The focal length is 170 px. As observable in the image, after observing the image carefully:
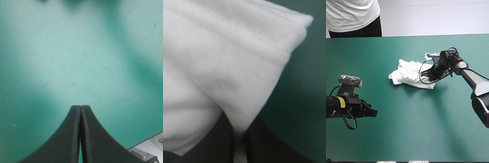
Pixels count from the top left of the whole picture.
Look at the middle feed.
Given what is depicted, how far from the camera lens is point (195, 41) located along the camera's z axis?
0.093 m

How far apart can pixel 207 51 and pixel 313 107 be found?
83 millimetres

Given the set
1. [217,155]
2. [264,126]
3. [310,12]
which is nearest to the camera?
[217,155]

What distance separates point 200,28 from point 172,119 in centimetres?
5.9

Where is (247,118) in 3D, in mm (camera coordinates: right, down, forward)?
(2, 21, 97)

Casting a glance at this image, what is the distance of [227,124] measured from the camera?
0.303 feet

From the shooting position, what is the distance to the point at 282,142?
0.250ft

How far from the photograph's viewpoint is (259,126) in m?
0.090

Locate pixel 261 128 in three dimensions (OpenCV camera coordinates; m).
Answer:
(0.009, 0.024, 0.088)

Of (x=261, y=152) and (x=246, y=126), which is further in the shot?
(x=246, y=126)

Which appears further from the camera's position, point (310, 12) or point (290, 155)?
point (310, 12)

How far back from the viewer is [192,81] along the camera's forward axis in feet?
0.332

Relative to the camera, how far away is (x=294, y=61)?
0.389 ft

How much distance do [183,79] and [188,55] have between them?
0.055 feet

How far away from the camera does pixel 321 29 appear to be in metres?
0.112

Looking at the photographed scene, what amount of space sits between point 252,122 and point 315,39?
0.069 m

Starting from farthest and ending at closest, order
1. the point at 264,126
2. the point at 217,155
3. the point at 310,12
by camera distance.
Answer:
the point at 310,12, the point at 264,126, the point at 217,155

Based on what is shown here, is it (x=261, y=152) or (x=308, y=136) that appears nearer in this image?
(x=261, y=152)

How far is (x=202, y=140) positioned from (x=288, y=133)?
0.242 ft

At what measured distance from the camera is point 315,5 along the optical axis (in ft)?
0.359

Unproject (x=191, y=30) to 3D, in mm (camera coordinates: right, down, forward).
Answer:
(-30, -29, 94)

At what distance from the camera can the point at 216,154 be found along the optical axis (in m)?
0.065

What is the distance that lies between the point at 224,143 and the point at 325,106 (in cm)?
7.9
